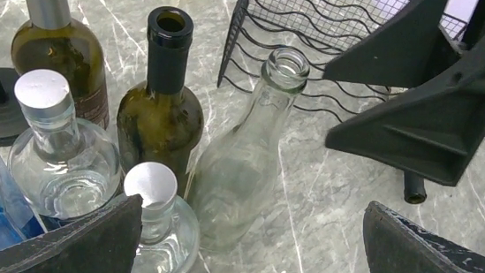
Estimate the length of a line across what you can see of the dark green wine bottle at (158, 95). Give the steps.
True size ≈ 5.9 cm
Opposite edges: (132, 87), (201, 109)
Apparent size = sqrt((201 - 132)^2 + (109 - 87)^2) = 72 px
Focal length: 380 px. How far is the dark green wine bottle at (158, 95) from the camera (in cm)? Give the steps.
Distance = focal length * true size / apparent size = 380 * 5.9 / 72 = 31.1 cm
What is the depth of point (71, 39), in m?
0.319
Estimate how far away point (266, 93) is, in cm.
25.8
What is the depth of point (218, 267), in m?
0.470
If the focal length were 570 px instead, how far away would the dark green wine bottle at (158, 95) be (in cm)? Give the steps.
Distance = focal length * true size / apparent size = 570 * 5.9 / 72 = 46.7 cm
